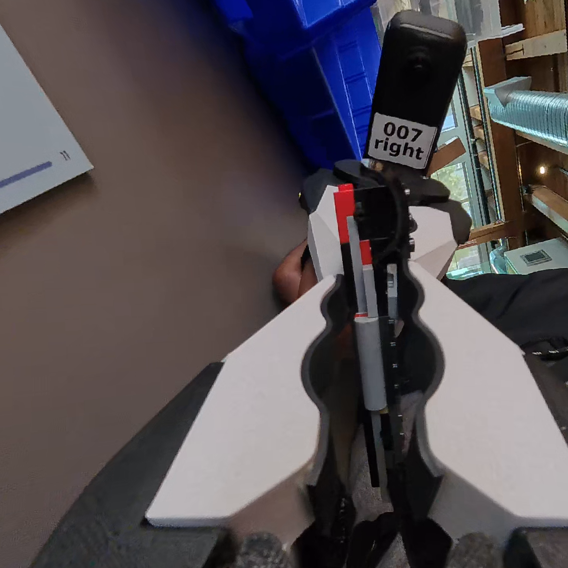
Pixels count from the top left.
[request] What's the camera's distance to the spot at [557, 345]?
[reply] approximately 341 mm
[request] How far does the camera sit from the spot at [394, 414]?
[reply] approximately 132 mm
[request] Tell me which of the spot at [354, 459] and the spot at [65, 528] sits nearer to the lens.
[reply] the spot at [65, 528]
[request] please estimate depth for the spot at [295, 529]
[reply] approximately 72 mm
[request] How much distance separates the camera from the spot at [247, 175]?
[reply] approximately 275 mm
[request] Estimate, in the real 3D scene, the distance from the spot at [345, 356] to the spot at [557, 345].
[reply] approximately 219 mm
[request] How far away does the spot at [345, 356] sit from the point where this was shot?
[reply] approximately 277 mm
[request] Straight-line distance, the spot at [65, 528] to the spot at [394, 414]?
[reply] approximately 95 mm
